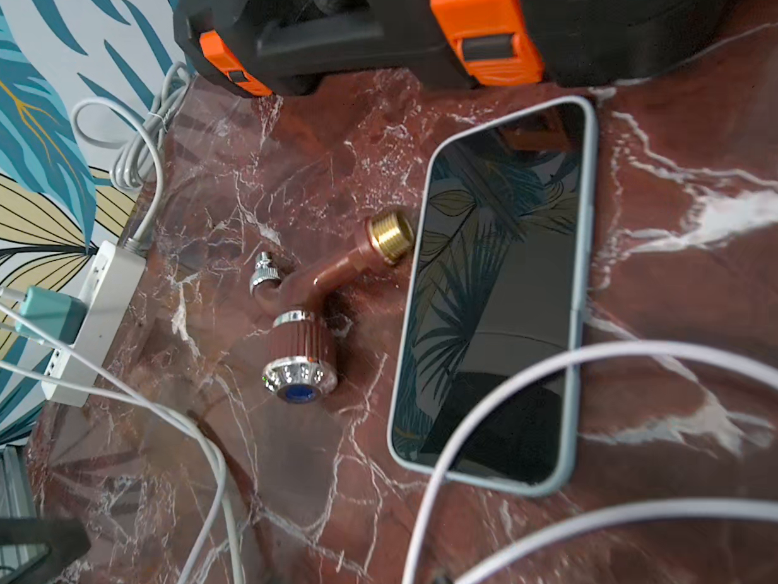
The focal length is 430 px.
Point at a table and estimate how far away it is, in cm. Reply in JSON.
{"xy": [741, 309], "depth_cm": 13.2}
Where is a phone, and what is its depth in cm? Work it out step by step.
Pixel: (493, 296)
Endpoints: (476, 485), (520, 110)
Apparent span = √((520 − 476)² + (485 − 110)²) = 378 px
Real span ≈ 15.2 cm
Distance = focal length × real span / apparent span = 430 × 15.2 / 378 = 17.3 cm
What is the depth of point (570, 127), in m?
0.173
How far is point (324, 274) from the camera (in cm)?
22.9
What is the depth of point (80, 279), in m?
0.555
